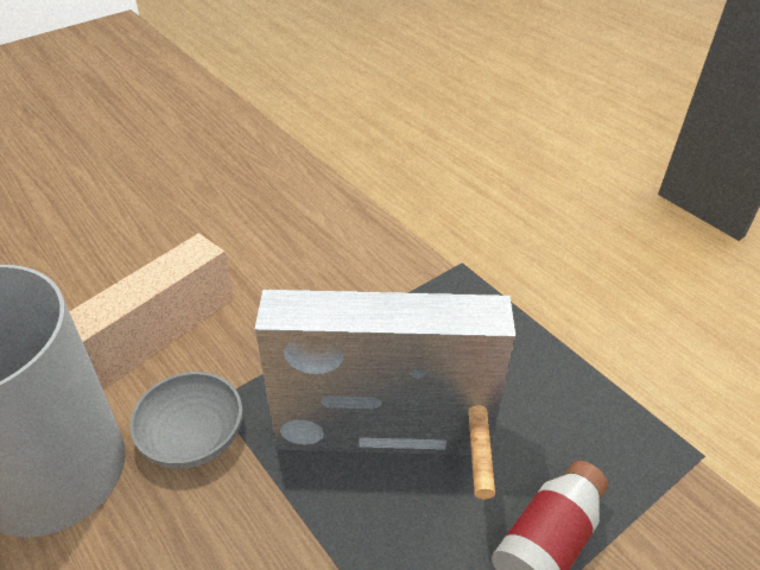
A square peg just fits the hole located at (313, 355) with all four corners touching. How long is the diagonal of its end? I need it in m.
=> around 0.04 meters
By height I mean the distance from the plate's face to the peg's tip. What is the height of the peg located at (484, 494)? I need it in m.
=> around 0.07 meters
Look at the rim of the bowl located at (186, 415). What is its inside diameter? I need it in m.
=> around 0.08 meters
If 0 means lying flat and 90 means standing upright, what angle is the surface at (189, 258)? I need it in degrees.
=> around 0°
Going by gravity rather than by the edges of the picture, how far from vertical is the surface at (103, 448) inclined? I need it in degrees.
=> around 1°
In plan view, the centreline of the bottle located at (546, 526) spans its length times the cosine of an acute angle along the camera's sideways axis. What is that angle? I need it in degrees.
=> around 51°
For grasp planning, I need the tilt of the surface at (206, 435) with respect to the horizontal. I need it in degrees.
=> around 0°
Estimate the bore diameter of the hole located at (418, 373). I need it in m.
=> around 0.01 meters
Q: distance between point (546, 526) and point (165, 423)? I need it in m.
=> around 0.31 meters
